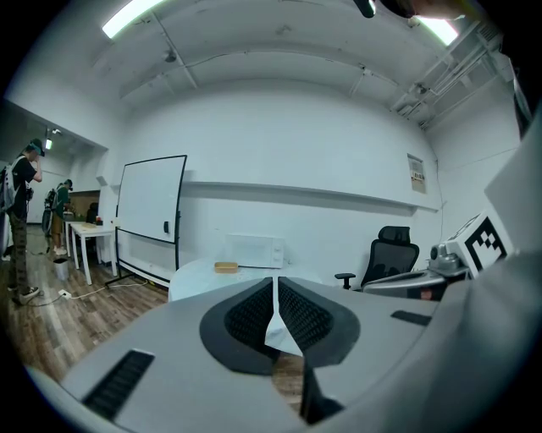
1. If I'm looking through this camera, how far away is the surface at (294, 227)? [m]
Somewhere near 1.348 m.
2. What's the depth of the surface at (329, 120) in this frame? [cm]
I'd estimate 123.5 cm.
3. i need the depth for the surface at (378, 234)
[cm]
Maybe 109.8 cm.
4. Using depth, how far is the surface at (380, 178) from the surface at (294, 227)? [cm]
It comes to 119.9 cm.
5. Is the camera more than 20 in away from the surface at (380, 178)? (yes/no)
yes
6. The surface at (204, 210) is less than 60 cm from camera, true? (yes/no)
no
